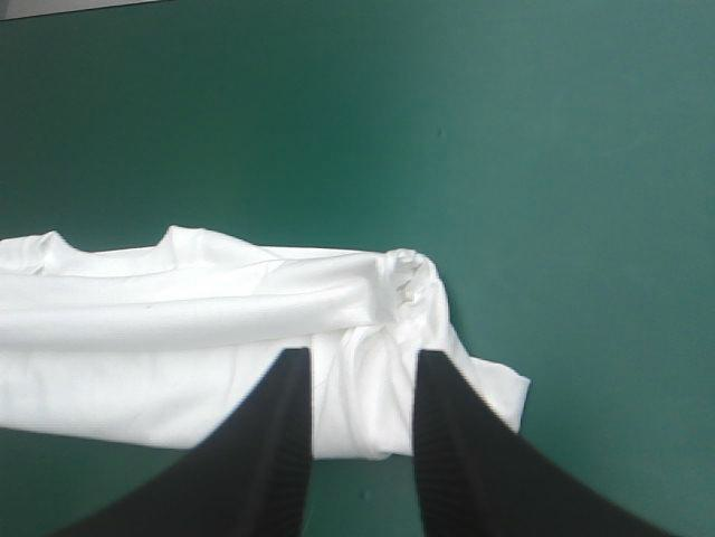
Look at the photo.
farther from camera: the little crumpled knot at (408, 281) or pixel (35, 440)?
Pixel (35, 440).
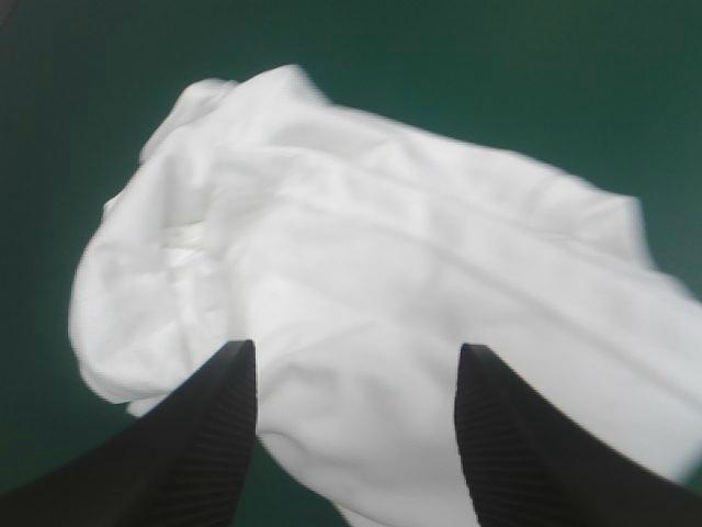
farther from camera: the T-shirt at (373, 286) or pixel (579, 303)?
The T-shirt at (373, 286).
